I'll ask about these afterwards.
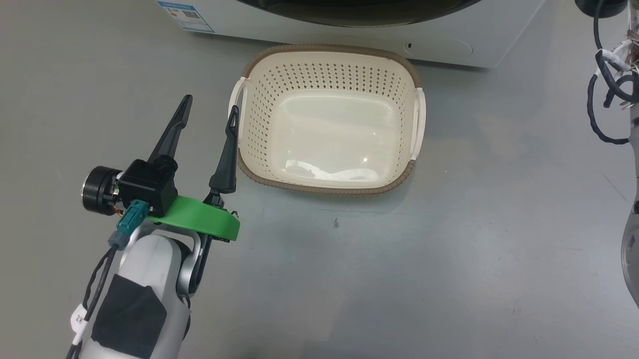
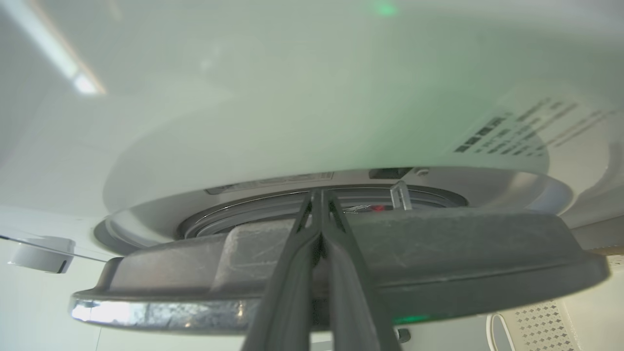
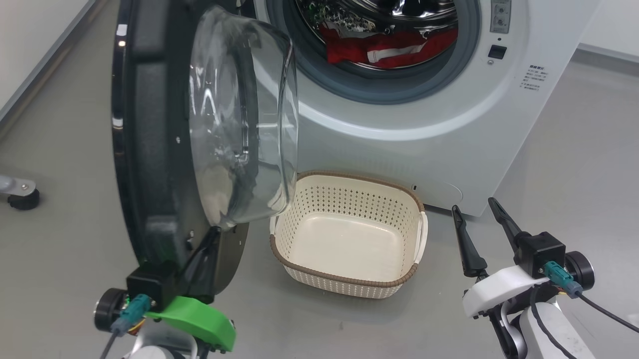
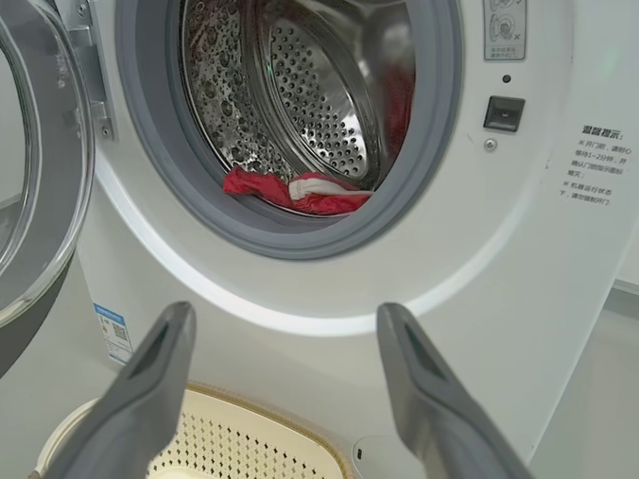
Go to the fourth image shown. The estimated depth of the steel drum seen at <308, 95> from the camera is 75.5 cm.
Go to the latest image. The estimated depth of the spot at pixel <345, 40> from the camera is 70.7 cm.
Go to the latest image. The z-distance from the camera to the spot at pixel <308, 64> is 73.8 cm.
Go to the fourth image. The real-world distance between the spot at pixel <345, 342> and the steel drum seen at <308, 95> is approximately 45.8 cm.
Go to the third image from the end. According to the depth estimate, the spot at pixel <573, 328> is 36.7 cm from the camera.
